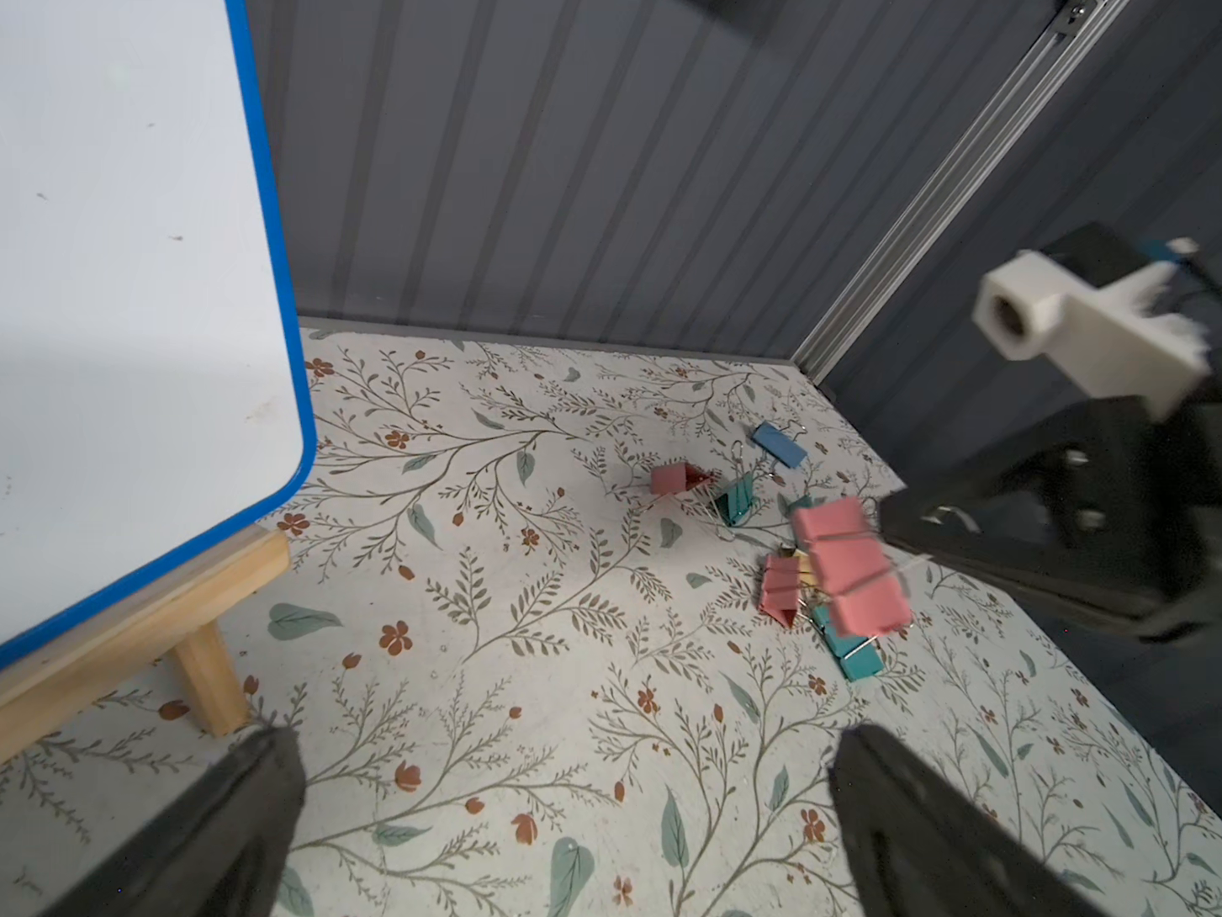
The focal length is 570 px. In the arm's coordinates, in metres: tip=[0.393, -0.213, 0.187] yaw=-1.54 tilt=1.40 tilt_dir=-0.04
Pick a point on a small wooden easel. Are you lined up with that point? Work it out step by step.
Small wooden easel: pixel (120, 641)
Where the gripper would land if it went straight down: below the picture
Gap right in the picture: about -0.099 m
Gap up in the picture: about 0.046 m
Picture right, in the arm's axes = (cos(yaw), sin(yaw)) = (cos(-1.54), sin(-1.54)) = (0.031, -1.000)
Picture up, in the arm's axes = (-sin(yaw), cos(yaw)) = (1.000, 0.031)
Move = gap right * picture right + gap up * picture up = -0.099 * (0.031, -1.000) + 0.046 * (1.000, 0.031) = (0.043, 0.100) m
Target = tip + move = (0.393, -0.213) + (0.043, 0.100) = (0.436, -0.113) m
Length of the move = sqrt(0.043^2 + 0.100^2) = 0.109 m
Lined up (within 0.02 m)? 0.109 >= 0.02, so no
